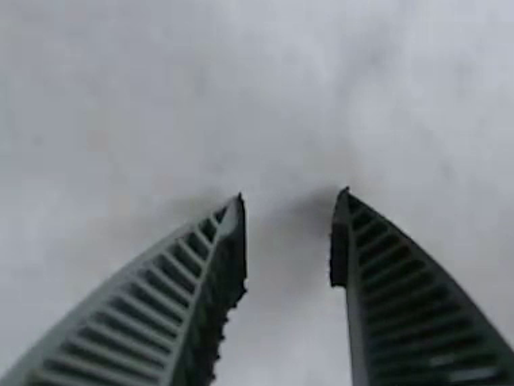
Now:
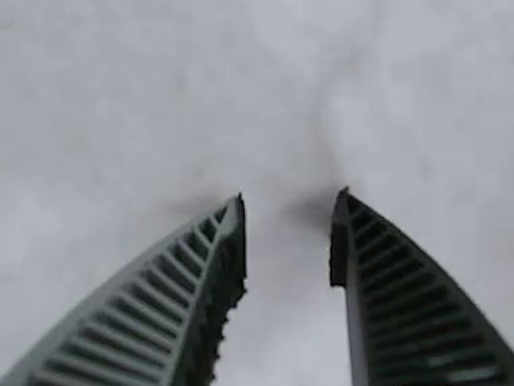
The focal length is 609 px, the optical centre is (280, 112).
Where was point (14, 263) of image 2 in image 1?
[21, 259]
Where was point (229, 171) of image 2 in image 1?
[241, 169]
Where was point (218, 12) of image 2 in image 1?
[233, 7]
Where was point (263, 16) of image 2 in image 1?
[279, 12]
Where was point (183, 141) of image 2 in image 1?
[195, 138]
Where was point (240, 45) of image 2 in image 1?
[254, 41]
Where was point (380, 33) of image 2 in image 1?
[399, 30]
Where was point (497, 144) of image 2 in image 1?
out of view
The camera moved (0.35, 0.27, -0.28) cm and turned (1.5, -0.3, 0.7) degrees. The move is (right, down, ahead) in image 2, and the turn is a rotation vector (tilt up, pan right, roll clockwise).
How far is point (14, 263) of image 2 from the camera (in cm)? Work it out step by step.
Same point in image 1: (21, 259)
Lens distortion: small
Corrected for the turn = (21, 259) rotated by (-1.5, 0.3, -0.7) degrees = (25, 279)
Parallax in y = 279 - 263 = 16 px
Pixels from centre = 279 - 112 = 167 px
Depth = (focal length × move down - pixels from centre × move ahead) / parallax = (609 × 0.27 - 167 × (-0.28)) / 16 = (164.43 - (-46.76)) / 16 = 211.19 / 16 = 13.2 cm
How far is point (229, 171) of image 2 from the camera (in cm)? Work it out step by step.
Same point in image 1: (241, 169)
Lens distortion: small
Corrected for the turn = (241, 169) rotated by (-1.5, 0.3, -0.7) degrees = (245, 186)
Parallax in x = 245 - 229 = 16 px
Pixels from centre = 245 - 280 = -35 px
Depth = (focal length × move right - pixels from centre × move ahead) / parallax = (609 × 0.35 - (-35) × (-0.28)) / 16 = (213.15 - 9.8) / 16 = 203.35 / 16 = 12.7 cm
